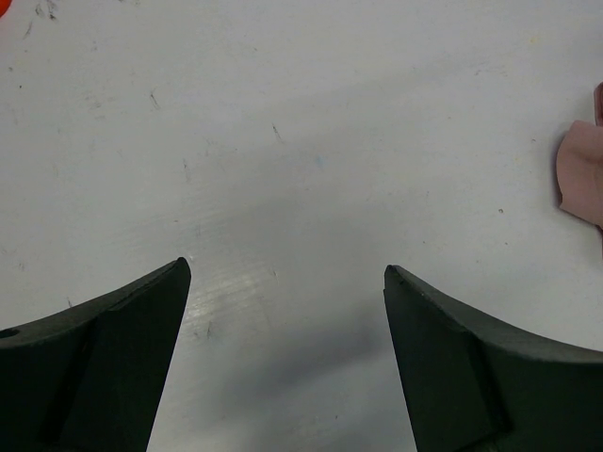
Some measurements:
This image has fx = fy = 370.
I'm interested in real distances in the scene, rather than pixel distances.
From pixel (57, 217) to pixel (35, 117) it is 7.2 cm.
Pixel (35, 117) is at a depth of 23.9 cm.
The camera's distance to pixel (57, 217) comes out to 22.3 cm.
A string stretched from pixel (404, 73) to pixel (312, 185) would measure 11.5 cm.
